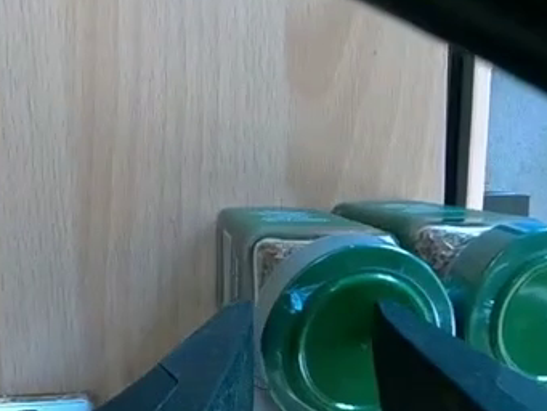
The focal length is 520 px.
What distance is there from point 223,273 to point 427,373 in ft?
0.442

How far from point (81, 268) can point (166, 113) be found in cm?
6.8

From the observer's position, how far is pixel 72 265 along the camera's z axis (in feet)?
0.646

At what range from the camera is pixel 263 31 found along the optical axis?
0.205m

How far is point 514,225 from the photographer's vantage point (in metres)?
0.128

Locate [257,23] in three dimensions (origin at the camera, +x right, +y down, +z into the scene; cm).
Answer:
(-0.6, -7.1, 20.5)

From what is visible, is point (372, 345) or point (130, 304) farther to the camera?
point (130, 304)

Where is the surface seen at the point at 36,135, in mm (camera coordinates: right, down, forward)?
(-88, -26, 191)

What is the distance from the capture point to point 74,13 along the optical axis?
191 mm

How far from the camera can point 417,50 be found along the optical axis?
219 mm

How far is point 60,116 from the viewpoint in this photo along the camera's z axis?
19.2cm

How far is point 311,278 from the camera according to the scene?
10.6cm

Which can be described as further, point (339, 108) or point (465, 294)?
point (339, 108)

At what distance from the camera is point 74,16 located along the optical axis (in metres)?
0.191

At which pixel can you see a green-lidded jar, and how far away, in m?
[352,341], 0.107 m

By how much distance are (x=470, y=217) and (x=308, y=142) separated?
8.0 cm

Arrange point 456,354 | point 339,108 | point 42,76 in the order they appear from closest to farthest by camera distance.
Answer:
point 456,354, point 42,76, point 339,108

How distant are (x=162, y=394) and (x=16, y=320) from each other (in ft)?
0.515
